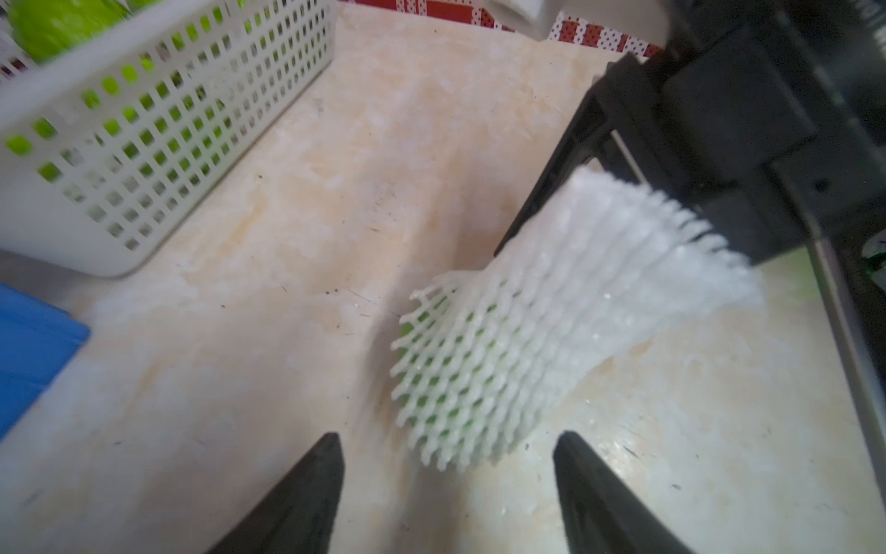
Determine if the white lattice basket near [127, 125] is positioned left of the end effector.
Yes
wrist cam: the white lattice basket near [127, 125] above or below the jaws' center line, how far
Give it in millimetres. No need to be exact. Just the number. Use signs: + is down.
-80
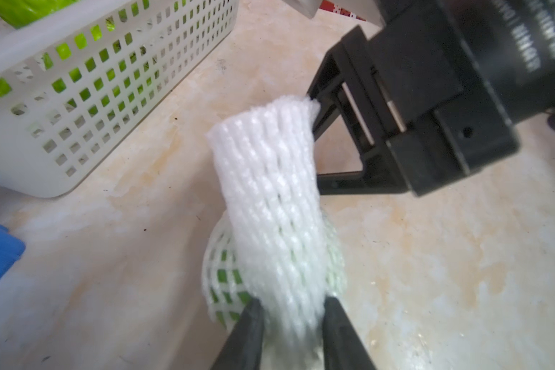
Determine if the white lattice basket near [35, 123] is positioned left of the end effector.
Yes
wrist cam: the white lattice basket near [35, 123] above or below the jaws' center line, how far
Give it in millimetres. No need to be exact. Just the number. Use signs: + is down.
-54
